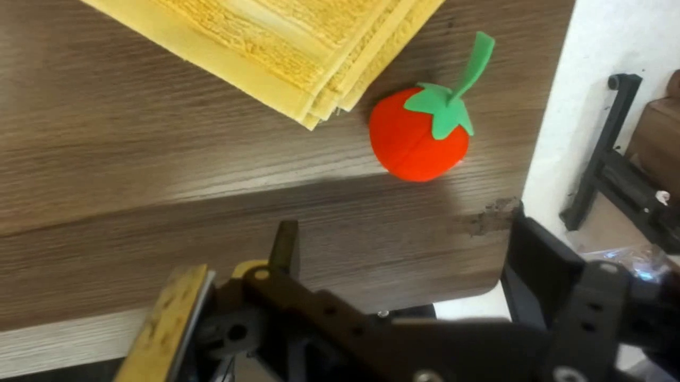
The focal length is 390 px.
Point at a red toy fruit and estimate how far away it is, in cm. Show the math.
Position in the image: (406, 140)
Endpoints: (423, 82), (468, 145)
Size in the image = sqrt((468 - 423)^2 + (145 - 82)^2) = 77 px
Actual size ≈ 4.2 cm
Depth = focal length * actual size / size in the image = 390 * 4.2 / 77 = 21.3 cm
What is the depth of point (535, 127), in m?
0.248
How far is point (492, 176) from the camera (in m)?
0.266
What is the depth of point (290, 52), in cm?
18.6
